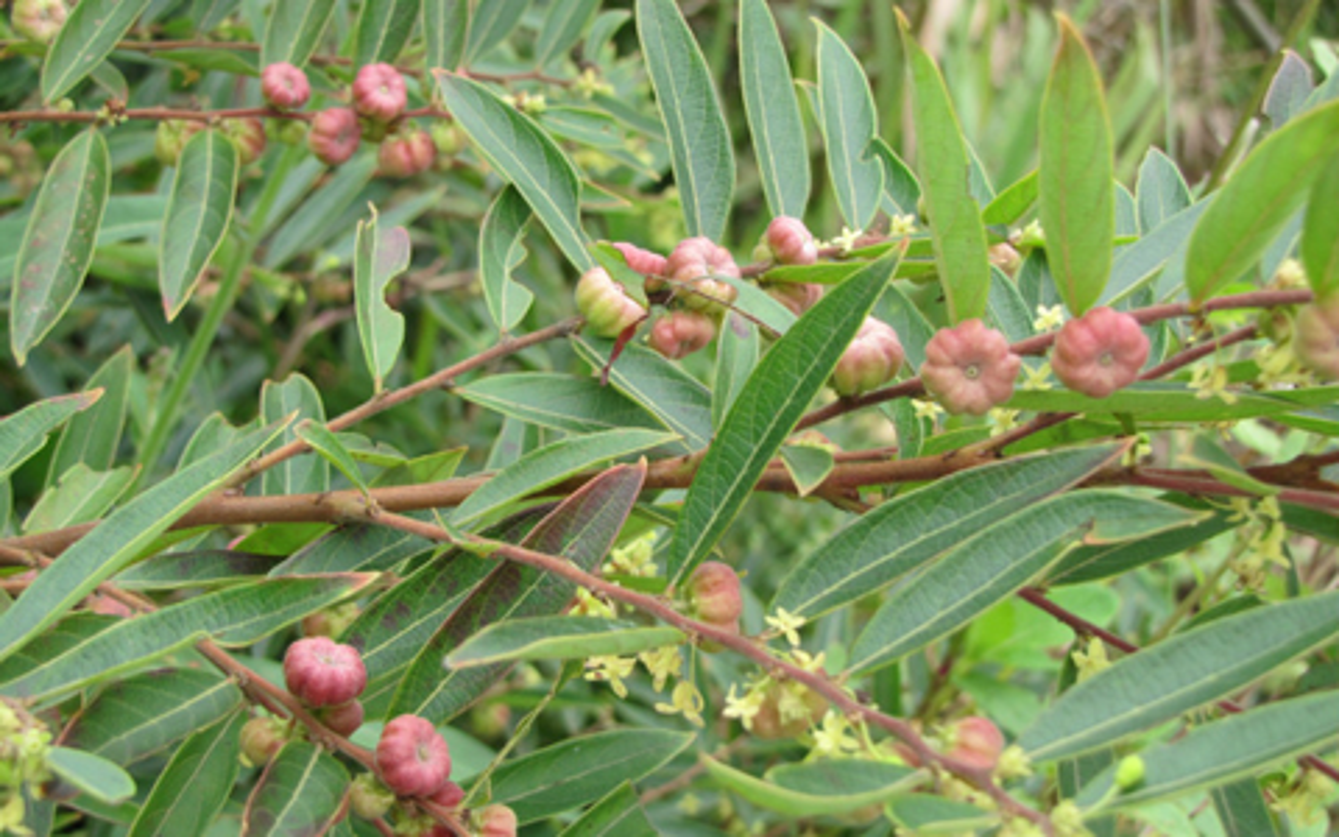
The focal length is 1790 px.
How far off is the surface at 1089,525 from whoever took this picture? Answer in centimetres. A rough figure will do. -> 24cm
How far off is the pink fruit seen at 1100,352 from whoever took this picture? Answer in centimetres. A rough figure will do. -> 23cm
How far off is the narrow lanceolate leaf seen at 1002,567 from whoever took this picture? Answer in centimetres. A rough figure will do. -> 24cm
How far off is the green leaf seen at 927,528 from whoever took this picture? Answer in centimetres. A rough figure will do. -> 25cm
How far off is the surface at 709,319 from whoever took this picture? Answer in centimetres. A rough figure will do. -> 29cm
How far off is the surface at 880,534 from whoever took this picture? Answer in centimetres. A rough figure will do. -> 25cm
